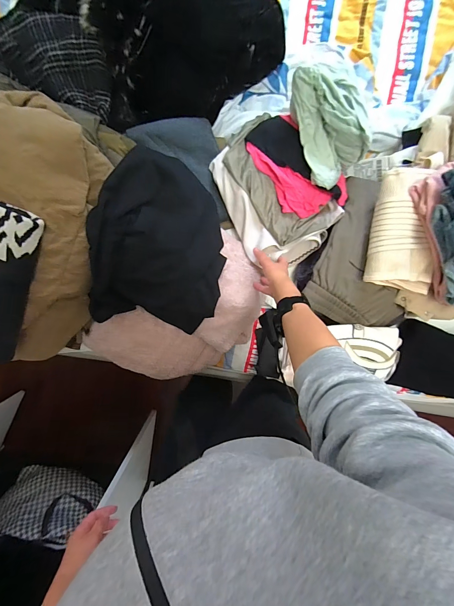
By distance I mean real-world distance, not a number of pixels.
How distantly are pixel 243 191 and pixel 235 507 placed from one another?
2.171 feet

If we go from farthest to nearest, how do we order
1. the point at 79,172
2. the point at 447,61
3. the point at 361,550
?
the point at 447,61 > the point at 79,172 > the point at 361,550

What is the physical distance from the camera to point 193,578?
21.0cm

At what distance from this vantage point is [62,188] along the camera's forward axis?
527 mm

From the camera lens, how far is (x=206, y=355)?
0.819 metres

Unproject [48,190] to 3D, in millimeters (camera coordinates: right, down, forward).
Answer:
(-315, -198, 522)

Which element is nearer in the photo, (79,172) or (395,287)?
(79,172)

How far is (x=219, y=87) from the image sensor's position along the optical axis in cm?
71.4

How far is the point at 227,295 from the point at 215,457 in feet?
1.373

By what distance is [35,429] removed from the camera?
147.5 centimetres

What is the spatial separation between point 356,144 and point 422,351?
69.5cm

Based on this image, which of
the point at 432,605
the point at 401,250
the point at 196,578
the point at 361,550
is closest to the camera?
the point at 432,605

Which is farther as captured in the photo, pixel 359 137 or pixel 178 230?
pixel 359 137

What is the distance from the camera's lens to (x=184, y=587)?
20.7 centimetres

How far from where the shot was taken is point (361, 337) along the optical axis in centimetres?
71.5

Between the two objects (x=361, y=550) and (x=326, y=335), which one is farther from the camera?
(x=326, y=335)

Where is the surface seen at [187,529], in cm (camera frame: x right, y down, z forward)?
(-3.1, 17.8, 23.3)

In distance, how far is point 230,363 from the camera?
929mm

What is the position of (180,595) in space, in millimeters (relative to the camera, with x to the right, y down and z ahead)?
(-32, 201, 204)

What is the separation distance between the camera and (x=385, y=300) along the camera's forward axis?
0.711 metres

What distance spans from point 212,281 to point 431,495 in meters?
0.515

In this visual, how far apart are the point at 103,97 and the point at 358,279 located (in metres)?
0.726

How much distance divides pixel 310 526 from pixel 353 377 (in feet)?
0.511
